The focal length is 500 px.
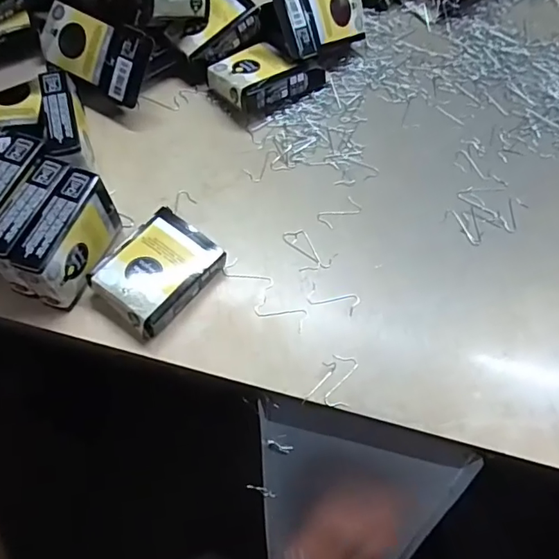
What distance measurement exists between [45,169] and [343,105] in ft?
0.829

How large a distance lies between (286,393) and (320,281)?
0.279 feet

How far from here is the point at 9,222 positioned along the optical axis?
0.933 ft

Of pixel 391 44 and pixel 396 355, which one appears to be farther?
pixel 391 44

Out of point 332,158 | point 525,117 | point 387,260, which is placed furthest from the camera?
point 525,117

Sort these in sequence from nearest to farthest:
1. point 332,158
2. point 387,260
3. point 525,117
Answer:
point 387,260
point 332,158
point 525,117

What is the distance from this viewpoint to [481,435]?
0.314 metres

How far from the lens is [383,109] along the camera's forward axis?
43.7cm

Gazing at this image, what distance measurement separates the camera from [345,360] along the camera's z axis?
1.072ft

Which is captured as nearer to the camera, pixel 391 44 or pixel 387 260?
pixel 387 260

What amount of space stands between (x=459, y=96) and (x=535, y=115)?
2.85 inches

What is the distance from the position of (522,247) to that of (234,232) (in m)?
0.223

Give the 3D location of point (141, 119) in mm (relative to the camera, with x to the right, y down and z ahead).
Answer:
(-112, -130, 403)

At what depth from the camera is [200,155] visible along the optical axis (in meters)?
0.394

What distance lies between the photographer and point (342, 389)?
31.8cm

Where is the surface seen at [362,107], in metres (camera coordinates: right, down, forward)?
(0.073, -0.151, 0.435)

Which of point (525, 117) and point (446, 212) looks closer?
point (446, 212)

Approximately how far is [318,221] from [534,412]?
0.197m

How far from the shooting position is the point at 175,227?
1.101ft

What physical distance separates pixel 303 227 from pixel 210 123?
0.403 feet

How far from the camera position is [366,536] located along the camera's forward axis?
36.9 centimetres

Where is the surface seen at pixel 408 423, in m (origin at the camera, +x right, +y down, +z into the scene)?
(0.082, 0.091, 0.315)

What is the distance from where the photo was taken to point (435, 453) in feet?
1.067
